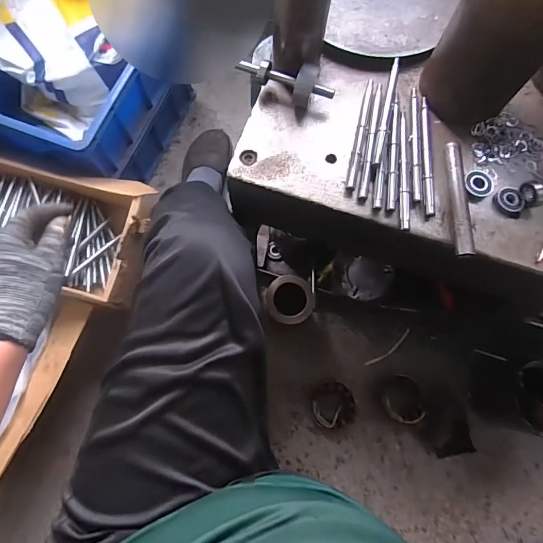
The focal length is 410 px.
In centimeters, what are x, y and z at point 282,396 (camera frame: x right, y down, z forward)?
(2.2, 23.2, 82.7)

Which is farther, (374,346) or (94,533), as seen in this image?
(374,346)

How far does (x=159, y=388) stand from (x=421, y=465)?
0.615 m

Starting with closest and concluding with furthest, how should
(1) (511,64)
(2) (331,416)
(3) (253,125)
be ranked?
(1) (511,64) < (3) (253,125) < (2) (331,416)

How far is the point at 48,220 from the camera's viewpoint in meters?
0.445

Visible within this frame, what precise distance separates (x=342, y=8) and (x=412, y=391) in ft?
2.232

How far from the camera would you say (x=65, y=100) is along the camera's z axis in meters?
0.754

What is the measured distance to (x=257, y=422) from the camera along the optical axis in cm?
52.0

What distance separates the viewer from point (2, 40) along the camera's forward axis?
697 mm

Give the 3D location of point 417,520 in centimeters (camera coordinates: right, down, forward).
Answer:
(26.1, 43.4, 80.1)

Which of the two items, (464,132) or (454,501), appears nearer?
(464,132)

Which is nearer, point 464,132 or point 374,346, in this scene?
point 464,132

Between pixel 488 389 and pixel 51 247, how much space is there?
81.0 centimetres

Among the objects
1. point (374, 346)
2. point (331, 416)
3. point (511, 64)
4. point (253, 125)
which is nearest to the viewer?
point (511, 64)

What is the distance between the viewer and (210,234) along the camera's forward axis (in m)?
0.421

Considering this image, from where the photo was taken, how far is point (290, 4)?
0.398m

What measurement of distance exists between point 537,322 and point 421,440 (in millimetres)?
327

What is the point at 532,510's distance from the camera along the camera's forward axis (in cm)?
80.4

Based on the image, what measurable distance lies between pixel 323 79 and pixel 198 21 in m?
0.869

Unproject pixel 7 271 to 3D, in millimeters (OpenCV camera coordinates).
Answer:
(-259, -3, 402)

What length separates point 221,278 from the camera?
411mm

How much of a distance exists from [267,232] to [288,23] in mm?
500

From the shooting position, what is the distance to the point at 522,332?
768 mm
